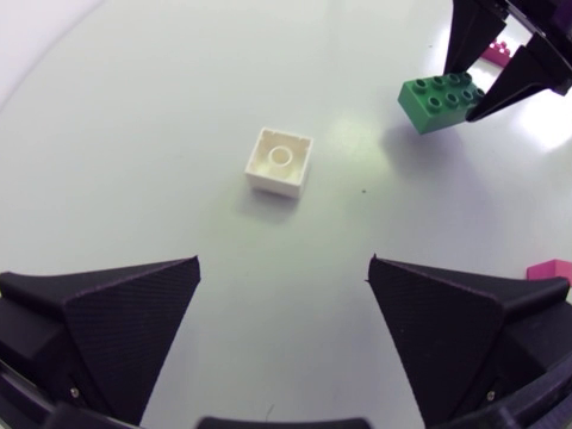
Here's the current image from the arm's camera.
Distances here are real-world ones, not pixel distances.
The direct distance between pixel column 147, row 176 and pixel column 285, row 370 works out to 15.2 cm.
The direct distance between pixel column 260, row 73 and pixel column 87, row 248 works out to 19.0 cm.
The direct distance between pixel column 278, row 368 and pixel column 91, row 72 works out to 34.0 cm.
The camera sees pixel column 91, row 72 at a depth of 21.9 cm.
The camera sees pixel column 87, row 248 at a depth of 15.5 cm.
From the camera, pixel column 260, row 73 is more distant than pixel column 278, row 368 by 6.6 cm.
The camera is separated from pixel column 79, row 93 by 20.8 cm.
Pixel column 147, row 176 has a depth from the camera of 17.0 cm.
